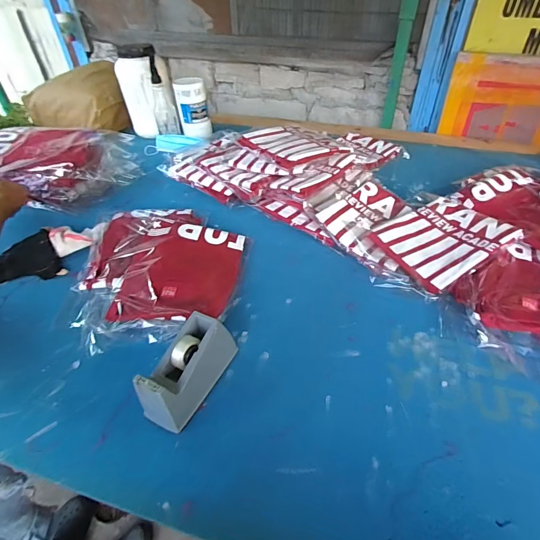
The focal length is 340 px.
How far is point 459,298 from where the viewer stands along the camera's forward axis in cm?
56.3

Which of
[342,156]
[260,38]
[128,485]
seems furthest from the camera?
[260,38]

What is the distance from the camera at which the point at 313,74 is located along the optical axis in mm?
1316

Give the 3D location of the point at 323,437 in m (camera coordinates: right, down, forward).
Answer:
(0.069, 0.214, 0.426)

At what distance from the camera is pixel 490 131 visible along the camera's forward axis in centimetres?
117.3

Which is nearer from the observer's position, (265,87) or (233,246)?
(233,246)

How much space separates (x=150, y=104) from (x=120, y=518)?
1345 millimetres

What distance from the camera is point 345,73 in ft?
4.19

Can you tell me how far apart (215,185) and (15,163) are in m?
0.48

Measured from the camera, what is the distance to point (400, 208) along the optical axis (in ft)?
2.50

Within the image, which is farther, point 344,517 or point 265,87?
point 265,87

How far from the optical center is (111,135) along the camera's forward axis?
41.75 inches

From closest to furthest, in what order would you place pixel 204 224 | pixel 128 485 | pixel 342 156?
pixel 128 485, pixel 204 224, pixel 342 156

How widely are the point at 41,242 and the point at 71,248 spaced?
58mm

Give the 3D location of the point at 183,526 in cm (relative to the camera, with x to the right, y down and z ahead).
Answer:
(-9.2, 27.9, 37.1)

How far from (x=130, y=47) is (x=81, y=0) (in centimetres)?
69.2

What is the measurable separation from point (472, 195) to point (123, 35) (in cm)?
157.4

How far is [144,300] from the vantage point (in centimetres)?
57.7

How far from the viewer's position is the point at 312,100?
1.37 meters

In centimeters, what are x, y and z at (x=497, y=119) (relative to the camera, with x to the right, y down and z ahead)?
(80.7, -53.1, 115.3)

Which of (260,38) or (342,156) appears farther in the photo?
(260,38)

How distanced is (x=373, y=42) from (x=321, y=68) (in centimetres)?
20.0

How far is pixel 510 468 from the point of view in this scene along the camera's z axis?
38.1cm
